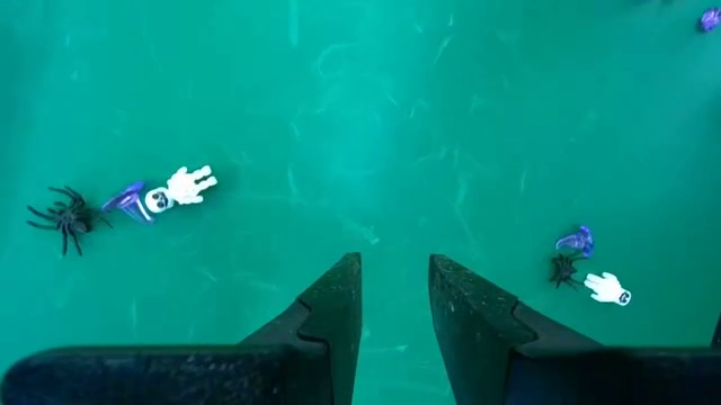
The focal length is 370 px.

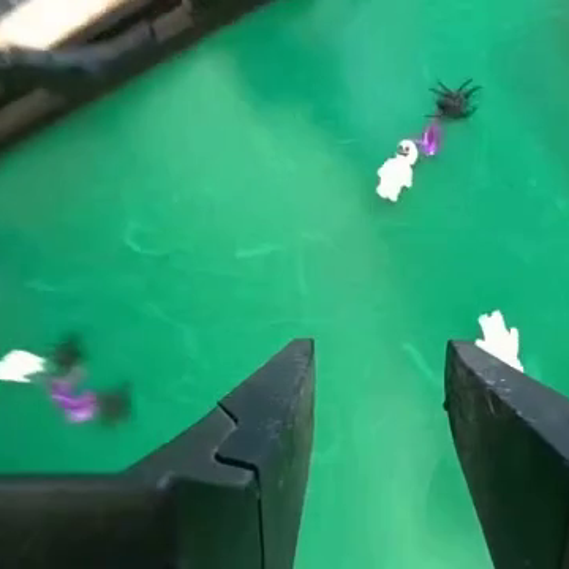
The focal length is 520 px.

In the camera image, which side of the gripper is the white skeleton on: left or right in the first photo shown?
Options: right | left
left
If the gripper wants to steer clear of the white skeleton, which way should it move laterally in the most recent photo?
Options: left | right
left
